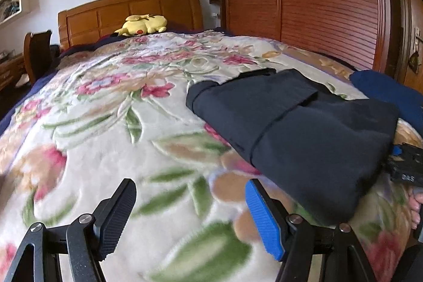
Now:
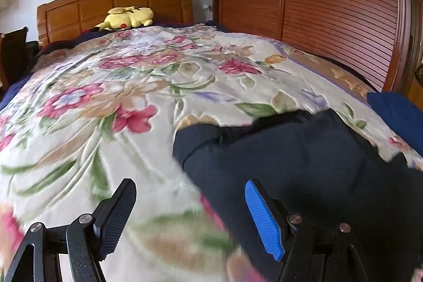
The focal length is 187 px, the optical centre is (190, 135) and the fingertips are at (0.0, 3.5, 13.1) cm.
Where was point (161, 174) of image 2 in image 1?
[177, 116]
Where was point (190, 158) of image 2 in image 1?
[196, 99]
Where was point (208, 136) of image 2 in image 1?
[208, 84]
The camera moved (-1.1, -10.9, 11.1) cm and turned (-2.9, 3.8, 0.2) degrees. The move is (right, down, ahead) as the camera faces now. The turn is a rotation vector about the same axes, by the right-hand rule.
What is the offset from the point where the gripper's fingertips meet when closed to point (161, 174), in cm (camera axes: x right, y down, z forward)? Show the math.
Match in image 1: (177, 116)
Lens distortion: small
Without the rotation = (177, 116) rotated by (2.9, -3.8, -0.2) degrees = (164, 106)
Parallax in y = 106 - 174 = -68 px
Pixels from centre = 106 - 135 = -29 px
Depth = (focal length · move down - pixels from centre · move ahead) / parallax = (187 · (-10.9) - (-29) · 11.1) / (-68) = (-2038.3 - (-321.9)) / (-68) = -1716.4 / (-68) = 25.2 cm
Right of the camera ≈ -4.1 cm
Down from the camera ≈ 5.4 cm
Offset = (right, down, depth) - fingertips = (-4.1, 5.4, 25.2) - (0.0, 3.5, 13.1) = (-4.1, 1.9, 12.1) cm
Is that point where the fingertips would close? no
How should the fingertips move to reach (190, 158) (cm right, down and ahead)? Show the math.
Match in image 1: (196, 99)
Lens distortion: small
Without the rotation = (196, 99) rotated by (2.9, -3.8, -0.2) degrees = (183, 89)
Parallax in y = 89 - 158 = -69 px
Pixels from centre = 89 - 135 = -46 px
Depth = (focal length · move down - pixels from centre · move ahead) / parallax = (187 · (-10.9) - (-46) · 11.1) / (-69) = (-2038.3 - (-510.6)) / (-69) = -1527.7 / (-69) = 22.1 cm
Right of the camera = (x - centre x) · depth / focal length = (190 - 190) · 22.1 / 187 = 0.0 cm
Down from the camera = (y - centre y) · depth / focal length = (158 - 135) · 22.1 / 187 = 2.7 cm
Offset = (right, down, depth) - fingertips = (0.0, 2.7, 22.1) - (0.0, 3.5, 13.1) = (0.0, -0.8, 9.0) cm
Is that point where the fingertips would close? no
